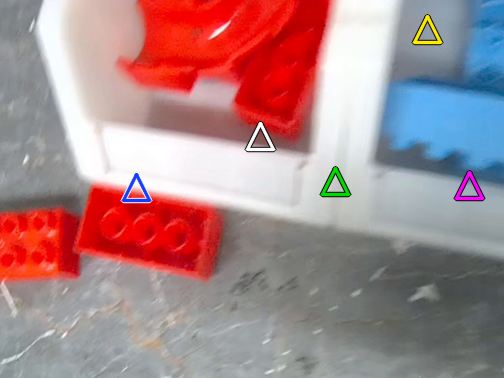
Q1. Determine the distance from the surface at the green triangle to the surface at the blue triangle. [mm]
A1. 93 millimetres

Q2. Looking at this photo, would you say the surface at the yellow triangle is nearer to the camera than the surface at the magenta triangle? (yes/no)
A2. No

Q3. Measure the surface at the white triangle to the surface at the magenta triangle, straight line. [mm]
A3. 108 millimetres

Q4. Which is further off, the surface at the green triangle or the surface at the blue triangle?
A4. The surface at the blue triangle

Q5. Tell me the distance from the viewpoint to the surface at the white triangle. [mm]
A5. 238 millimetres

